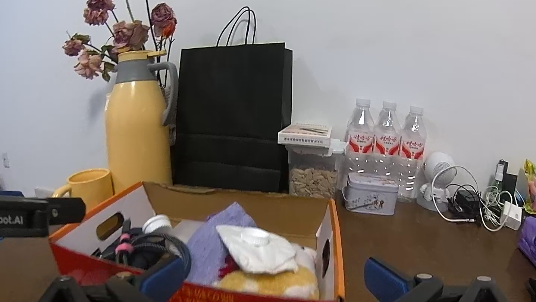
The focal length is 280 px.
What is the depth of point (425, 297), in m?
0.07
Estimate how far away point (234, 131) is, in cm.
57.9
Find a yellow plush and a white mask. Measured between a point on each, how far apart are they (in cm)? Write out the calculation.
Yellow plush: at (274, 280), depth ≈ 24.7 cm
White mask: at (257, 247), depth ≈ 26.8 cm
Difference in the image plane ≈ 3.1 cm
Depth difference = 26.8 - 24.7 = 2.1 cm
Total distance = √(difference in the image plane² + depth difference²) = √(3.1² + 2.1²) = 3.7 cm
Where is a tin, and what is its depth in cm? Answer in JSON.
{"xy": [372, 197], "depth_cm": 53.3}
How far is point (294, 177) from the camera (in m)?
0.57
